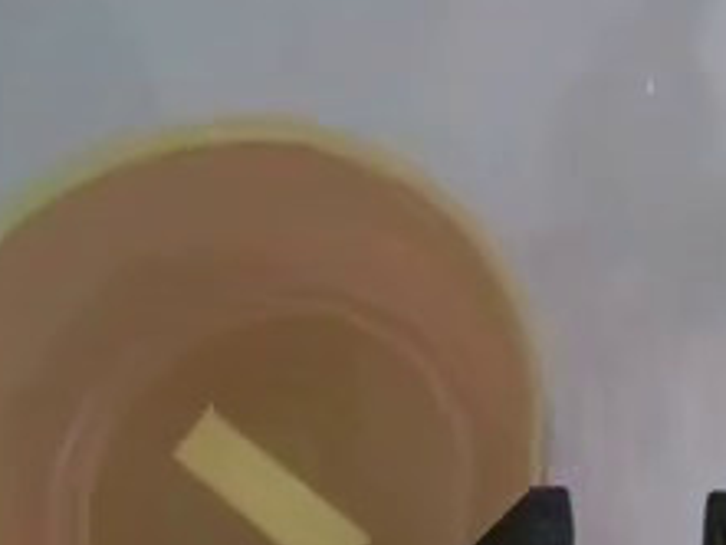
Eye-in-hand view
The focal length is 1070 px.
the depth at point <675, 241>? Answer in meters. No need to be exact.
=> Roughly 0.25 m from the viewpoint.
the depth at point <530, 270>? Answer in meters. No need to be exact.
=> Roughly 0.25 m from the viewpoint.
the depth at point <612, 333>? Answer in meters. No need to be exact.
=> Roughly 0.24 m from the viewpoint.
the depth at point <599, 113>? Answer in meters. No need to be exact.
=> Roughly 0.27 m from the viewpoint.
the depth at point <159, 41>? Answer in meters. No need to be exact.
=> Roughly 0.31 m from the viewpoint.
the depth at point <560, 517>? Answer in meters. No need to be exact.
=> Roughly 0.10 m from the viewpoint.
